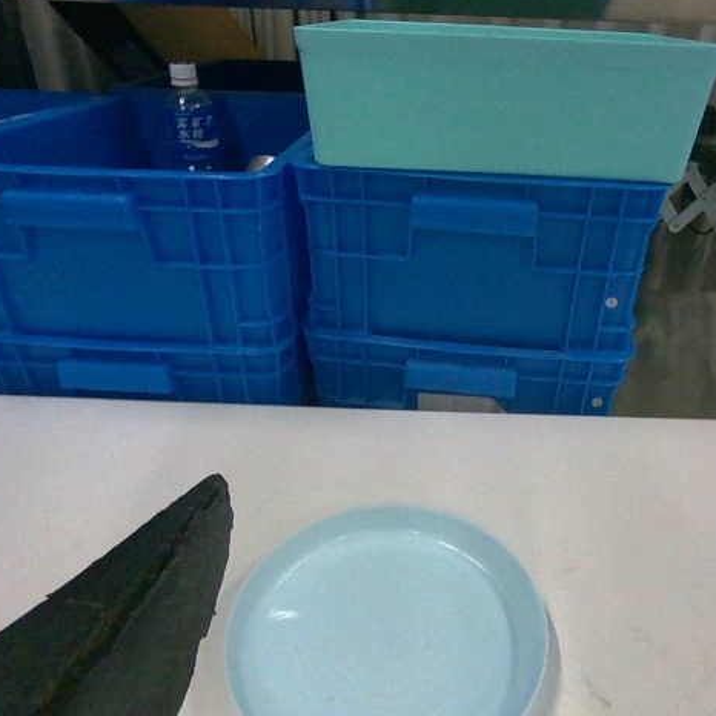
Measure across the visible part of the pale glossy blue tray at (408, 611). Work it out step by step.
Physical size ≈ 18.7 cm
Edge pixels: (232, 611), (544, 611)
Apparent size = 544 − 232 = 312 px
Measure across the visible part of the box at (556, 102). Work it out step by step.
Physical size ≈ 29.8 cm
Edge pixels: (306, 90), (702, 110)
Apparent size = √((702 − 306)² + (110 − 90)²) = 397 px
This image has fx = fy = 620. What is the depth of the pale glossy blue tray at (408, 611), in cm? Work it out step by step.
Distance from the camera = focal length × physical size ÷ apparent size = 620 × 18.7 ÷ 312 = 37.2 cm
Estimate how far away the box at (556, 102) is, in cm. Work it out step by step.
Distance from the camera = focal length × physical size ÷ apparent size = 620 × 29.8 ÷ 397 = 46.5 cm
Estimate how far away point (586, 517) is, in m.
0.458
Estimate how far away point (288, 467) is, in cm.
49.2
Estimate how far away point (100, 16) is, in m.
1.200
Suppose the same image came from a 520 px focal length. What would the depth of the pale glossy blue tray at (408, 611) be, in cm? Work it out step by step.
Distance from the camera = focal length × physical size ÷ apparent size = 520 × 18.7 ÷ 312 = 31.2 cm
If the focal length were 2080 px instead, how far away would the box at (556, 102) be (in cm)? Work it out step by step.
Distance from the camera = focal length × physical size ÷ apparent size = 2080 × 29.8 ÷ 397 = 156.1 cm
